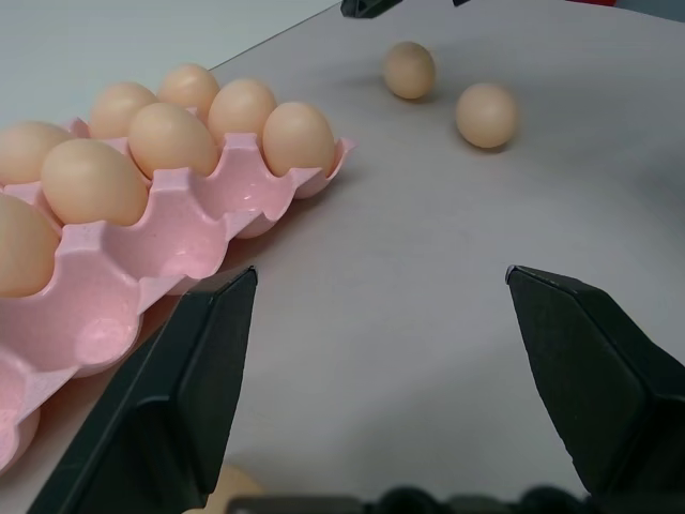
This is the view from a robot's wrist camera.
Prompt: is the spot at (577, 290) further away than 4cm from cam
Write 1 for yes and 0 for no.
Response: 1

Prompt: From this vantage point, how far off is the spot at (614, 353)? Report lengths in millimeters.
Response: 65

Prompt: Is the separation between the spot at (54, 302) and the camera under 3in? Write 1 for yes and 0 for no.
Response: 0

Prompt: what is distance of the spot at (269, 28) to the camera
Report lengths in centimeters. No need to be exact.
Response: 43

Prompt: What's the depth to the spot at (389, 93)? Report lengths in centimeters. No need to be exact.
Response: 33

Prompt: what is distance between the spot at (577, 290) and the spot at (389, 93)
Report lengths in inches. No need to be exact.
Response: 11

